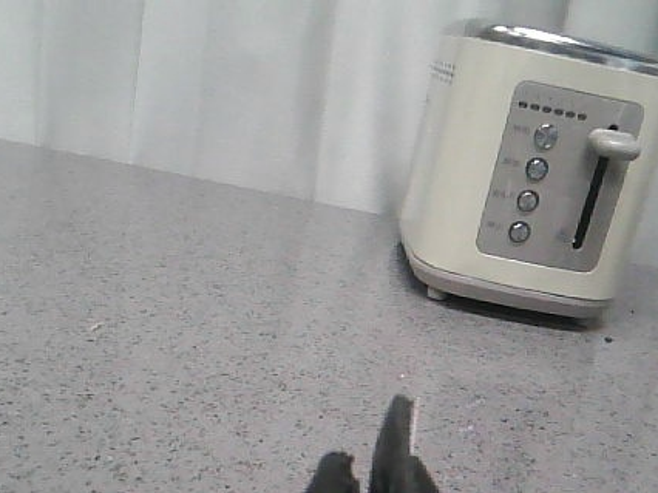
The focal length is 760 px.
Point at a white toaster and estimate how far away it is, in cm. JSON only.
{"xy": [547, 127], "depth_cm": 46.9}
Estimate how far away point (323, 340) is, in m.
0.428
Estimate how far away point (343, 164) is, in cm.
74.4
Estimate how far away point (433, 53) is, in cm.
71.4
